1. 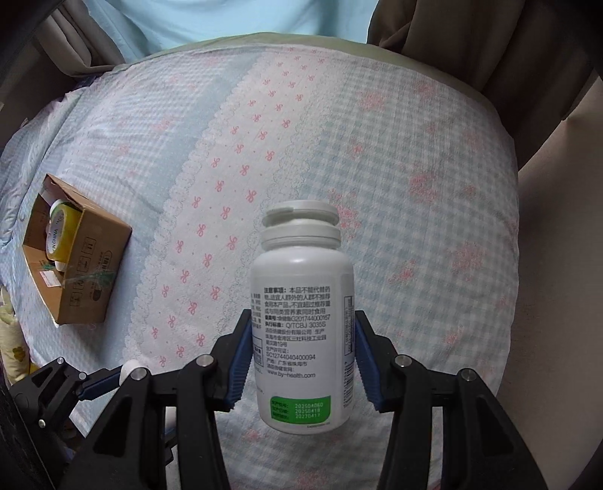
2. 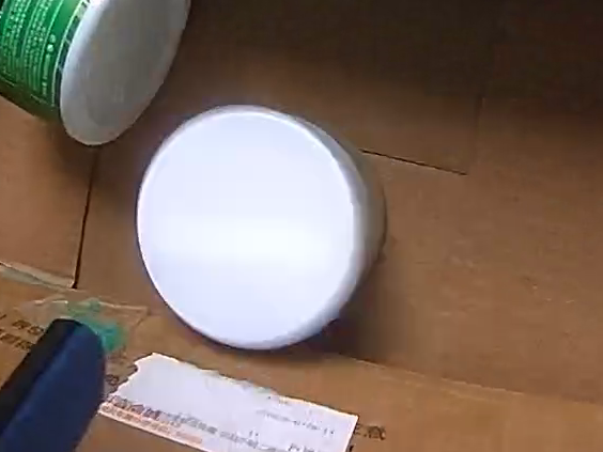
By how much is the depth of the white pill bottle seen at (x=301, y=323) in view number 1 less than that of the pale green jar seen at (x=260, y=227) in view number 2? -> 10.0 centimeters
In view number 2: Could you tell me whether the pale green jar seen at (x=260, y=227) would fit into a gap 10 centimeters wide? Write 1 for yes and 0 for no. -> 1
